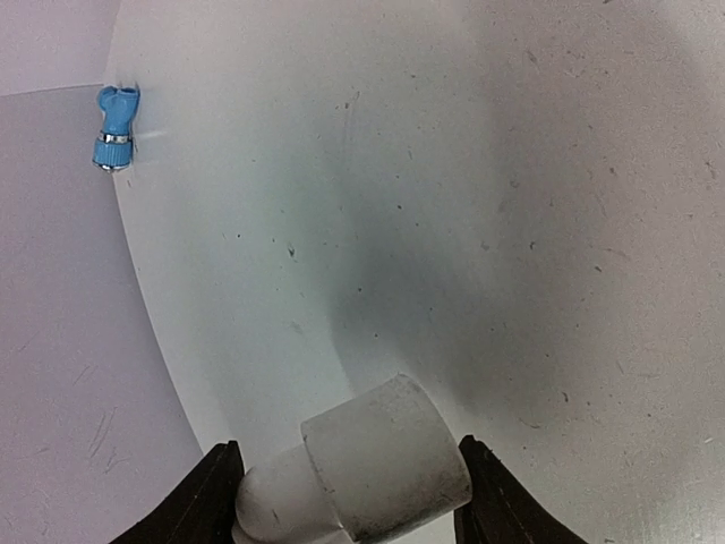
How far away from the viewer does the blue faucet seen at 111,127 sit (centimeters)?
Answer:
28.8 centimeters
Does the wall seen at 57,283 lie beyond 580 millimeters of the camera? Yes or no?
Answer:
no
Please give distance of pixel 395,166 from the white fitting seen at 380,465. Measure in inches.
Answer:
3.0 inches
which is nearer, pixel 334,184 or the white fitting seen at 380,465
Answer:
the white fitting seen at 380,465
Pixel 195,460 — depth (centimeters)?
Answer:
40.1 centimeters
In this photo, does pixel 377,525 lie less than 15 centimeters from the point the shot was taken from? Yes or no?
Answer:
yes
